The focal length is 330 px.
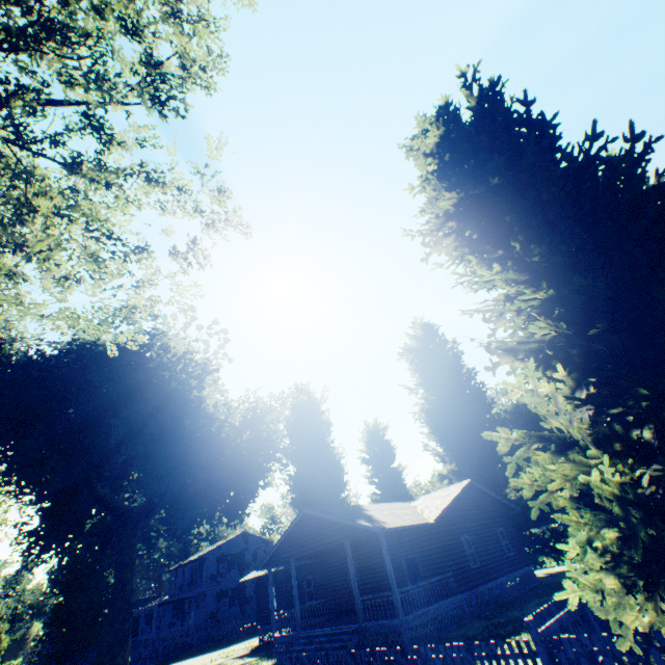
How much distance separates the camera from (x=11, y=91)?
6473mm

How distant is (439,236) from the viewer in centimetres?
1007

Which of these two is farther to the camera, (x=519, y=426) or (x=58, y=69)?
(x=519, y=426)

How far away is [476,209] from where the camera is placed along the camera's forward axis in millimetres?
8656

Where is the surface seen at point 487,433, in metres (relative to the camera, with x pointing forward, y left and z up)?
(6.77, -3.16, -2.06)

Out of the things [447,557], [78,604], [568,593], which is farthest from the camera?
[78,604]

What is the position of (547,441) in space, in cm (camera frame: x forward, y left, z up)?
(646, -417, -211)

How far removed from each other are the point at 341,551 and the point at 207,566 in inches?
987

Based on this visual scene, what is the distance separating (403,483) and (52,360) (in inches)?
1409

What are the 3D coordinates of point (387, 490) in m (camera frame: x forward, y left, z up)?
(35.97, -5.90, -17.14)

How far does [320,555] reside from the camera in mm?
23438

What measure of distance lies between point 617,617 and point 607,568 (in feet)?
2.10

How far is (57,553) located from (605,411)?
1673 inches

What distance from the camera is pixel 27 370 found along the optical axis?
24.5m

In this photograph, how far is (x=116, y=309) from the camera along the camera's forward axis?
31.7m

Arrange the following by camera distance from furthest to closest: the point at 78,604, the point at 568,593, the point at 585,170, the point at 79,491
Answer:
the point at 79,491
the point at 78,604
the point at 585,170
the point at 568,593

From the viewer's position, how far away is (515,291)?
7809 millimetres

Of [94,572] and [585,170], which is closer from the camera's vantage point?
[585,170]

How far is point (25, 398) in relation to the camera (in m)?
26.1

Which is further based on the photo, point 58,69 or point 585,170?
point 58,69

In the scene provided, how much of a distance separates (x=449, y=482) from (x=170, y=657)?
29.9m

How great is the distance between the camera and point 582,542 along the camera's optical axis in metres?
5.56

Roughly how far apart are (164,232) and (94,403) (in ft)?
71.7
